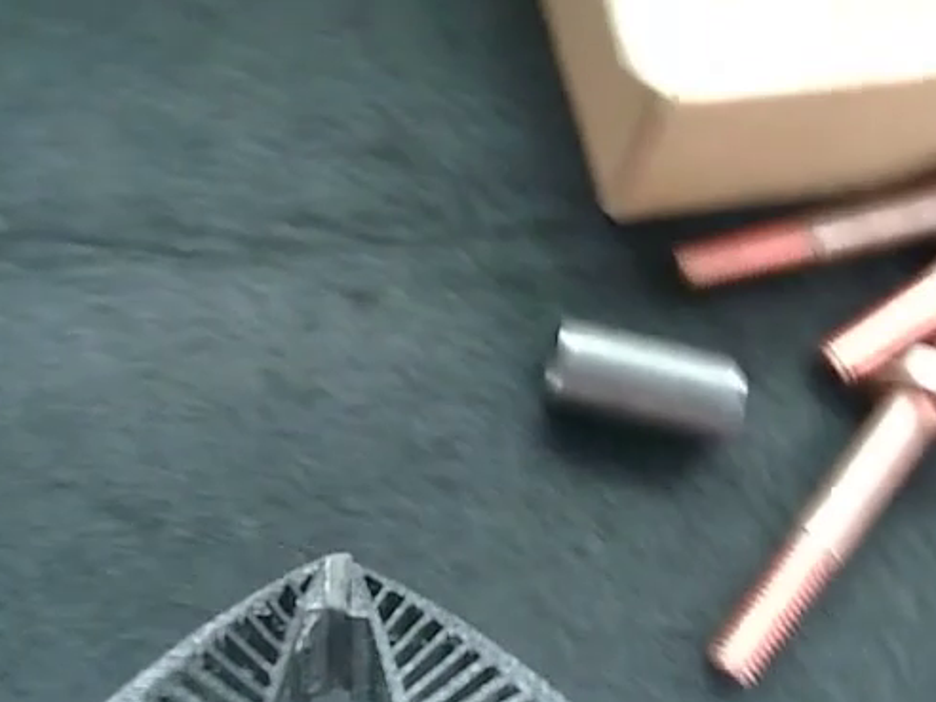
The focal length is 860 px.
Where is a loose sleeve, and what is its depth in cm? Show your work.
Pixel: (645, 377)
Endpoints: (551, 358), (745, 402)
Apparent span = sqrt((745 - 551)**2 + (402 - 358)**2) = 199 px
Actual span ~ 3.6 cm
Distance = focal length * actual span / apparent span = 860 * 3.6 / 199 = 15.6 cm
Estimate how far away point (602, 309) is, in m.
0.168
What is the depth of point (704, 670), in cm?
15.1
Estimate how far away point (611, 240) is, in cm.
17.3
